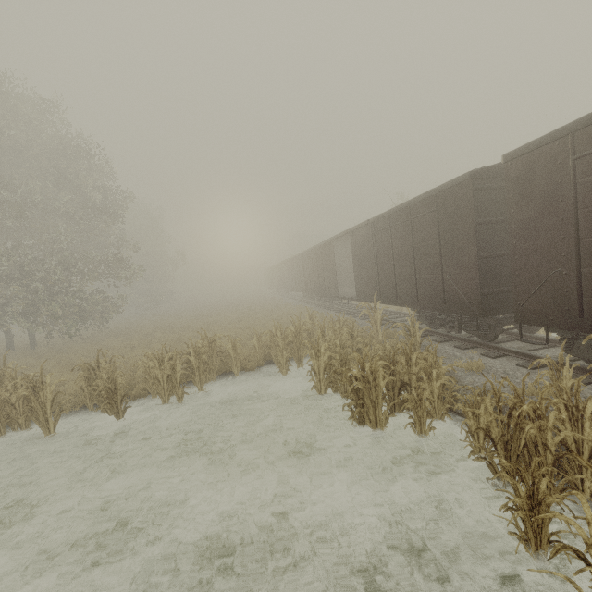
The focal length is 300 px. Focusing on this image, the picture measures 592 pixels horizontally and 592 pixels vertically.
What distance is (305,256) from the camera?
24.9m

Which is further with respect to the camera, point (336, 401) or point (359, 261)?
point (359, 261)

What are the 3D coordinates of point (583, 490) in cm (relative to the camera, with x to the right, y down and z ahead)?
(399, 270, 411)

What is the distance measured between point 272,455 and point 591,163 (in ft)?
26.1

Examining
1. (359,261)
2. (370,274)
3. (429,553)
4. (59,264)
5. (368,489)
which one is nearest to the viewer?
(429,553)

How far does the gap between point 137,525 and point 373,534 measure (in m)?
3.87

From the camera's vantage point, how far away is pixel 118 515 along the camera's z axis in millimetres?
5234

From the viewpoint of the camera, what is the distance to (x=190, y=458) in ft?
21.8

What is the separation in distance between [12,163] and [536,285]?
83.5ft

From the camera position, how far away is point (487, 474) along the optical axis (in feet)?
16.8

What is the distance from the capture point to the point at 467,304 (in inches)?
313

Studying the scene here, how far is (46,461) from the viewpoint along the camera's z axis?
7.04 m

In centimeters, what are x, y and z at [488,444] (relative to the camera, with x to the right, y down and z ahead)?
(342, 263, 525)

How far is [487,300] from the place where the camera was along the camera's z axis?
7.59 meters

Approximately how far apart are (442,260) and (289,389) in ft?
20.1

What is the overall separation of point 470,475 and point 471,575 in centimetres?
184

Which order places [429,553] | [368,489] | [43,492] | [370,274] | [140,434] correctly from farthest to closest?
[370,274]
[140,434]
[43,492]
[368,489]
[429,553]

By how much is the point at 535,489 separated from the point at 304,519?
10.5 ft

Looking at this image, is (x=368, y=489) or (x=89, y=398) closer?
(x=368, y=489)

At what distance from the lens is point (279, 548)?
4262 millimetres

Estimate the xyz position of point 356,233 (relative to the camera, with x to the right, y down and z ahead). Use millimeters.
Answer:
(2917, -3006, 14250)

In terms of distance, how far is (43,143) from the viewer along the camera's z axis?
66.7 ft

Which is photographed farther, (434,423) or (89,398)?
(89,398)
